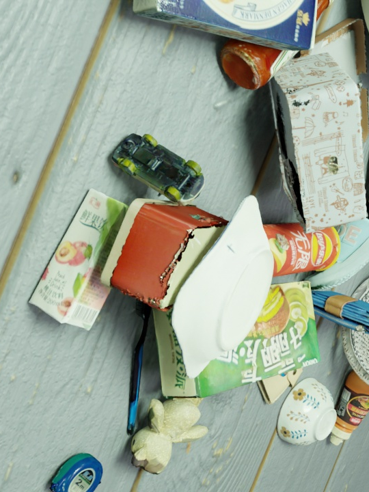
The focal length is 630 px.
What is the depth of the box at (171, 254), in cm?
61.4
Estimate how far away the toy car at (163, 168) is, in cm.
60.0
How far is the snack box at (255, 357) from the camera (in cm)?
77.7
